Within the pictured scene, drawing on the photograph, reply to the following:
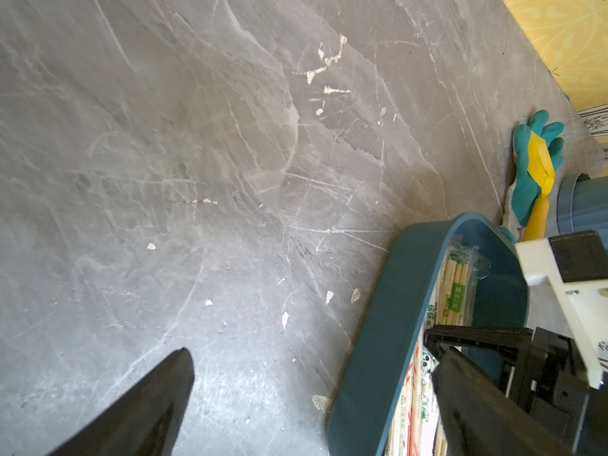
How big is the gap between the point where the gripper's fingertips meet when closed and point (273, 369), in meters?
0.117

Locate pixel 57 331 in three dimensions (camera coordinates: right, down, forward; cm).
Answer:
(-13.0, 5.1, 13.8)

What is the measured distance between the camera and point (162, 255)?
16.0 cm

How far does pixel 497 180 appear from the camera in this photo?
35.3 cm

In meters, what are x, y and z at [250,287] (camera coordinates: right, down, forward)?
(-0.038, 0.040, 0.187)

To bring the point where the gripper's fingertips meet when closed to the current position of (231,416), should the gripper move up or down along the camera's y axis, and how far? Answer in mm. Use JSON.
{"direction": "down", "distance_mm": 76}

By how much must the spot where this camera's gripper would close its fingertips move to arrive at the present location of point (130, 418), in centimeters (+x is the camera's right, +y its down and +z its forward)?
(-4.7, -0.2, -2.8)

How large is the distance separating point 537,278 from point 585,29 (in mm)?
462

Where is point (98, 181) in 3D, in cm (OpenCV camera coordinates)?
(-11.5, -2.4, 14.3)

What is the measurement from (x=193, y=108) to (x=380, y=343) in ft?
0.694

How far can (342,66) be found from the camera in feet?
0.722

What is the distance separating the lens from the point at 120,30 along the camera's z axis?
0.474ft

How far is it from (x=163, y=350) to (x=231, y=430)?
0.076m

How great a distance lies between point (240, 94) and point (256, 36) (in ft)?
0.141

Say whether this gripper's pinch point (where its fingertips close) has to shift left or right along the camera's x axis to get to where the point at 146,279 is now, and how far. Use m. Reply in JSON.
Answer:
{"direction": "left", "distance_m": 0.097}

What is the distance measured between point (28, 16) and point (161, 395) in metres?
0.181

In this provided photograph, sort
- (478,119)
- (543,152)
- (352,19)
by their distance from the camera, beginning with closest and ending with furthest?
(352,19), (478,119), (543,152)

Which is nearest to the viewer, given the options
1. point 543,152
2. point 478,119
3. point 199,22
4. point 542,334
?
point 199,22

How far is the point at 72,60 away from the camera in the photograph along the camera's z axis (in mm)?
135

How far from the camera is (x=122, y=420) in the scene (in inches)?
2.60

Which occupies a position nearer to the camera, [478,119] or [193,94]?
[193,94]

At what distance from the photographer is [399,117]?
0.256 meters

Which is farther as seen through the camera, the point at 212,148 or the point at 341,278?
the point at 341,278

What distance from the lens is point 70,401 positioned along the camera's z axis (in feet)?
0.465

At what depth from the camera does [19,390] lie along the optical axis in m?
0.132

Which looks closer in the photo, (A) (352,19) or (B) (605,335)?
(B) (605,335)

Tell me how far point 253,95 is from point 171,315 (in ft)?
0.494
